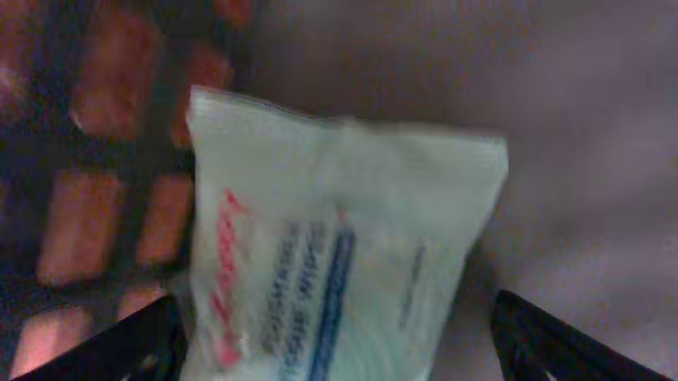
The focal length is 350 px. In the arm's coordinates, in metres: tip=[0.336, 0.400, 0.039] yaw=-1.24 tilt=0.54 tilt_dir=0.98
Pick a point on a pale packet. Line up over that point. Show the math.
Pale packet: pixel (339, 243)
Where the gripper would land: (336, 312)
Gap right in the picture ~ 0.004 m
Gap up in the picture ~ 0.022 m
Picture right, in the arm's axes = (cos(yaw), sin(yaw)) = (cos(-1.24), sin(-1.24)) = (0.325, -0.946)
Picture up, in the arm's axes = (-sin(yaw), cos(yaw)) = (0.946, 0.325)
Move = gap right * picture right + gap up * picture up = 0.004 * (0.325, -0.946) + 0.022 * (0.946, 0.325) = (0.022, 0.003) m
New position = tip + move = (0.336, 0.400) + (0.022, 0.003) = (0.358, 0.403) m
Distance to move = sqrt(0.022**2 + 0.003**2) = 0.022 m
Lined up already (within 0.02 m)? 0.022 >= 0.02, so no
